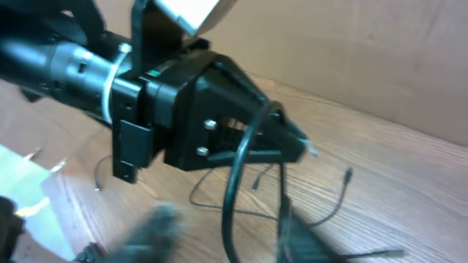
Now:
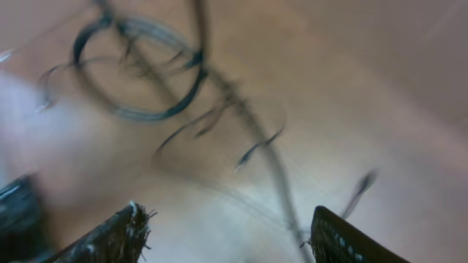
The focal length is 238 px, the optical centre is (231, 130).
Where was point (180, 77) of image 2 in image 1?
hidden
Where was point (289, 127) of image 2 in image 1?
hidden
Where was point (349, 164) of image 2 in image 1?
[336, 162]
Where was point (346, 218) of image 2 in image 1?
[346, 200]
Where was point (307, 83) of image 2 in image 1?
[289, 116]
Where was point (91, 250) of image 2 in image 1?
on the gripper
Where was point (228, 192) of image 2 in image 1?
[252, 207]
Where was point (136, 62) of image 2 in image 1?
hidden
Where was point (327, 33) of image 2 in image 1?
[293, 80]
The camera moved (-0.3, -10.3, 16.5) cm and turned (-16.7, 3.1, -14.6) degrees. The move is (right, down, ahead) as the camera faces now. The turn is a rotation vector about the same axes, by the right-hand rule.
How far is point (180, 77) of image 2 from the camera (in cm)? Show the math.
Same point in image 1: hidden, so can't triangulate
Depth ≈ 58.6 cm
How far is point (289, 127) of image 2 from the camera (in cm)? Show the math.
Same point in image 1: hidden, so can't triangulate
Depth ≈ 50.4 cm
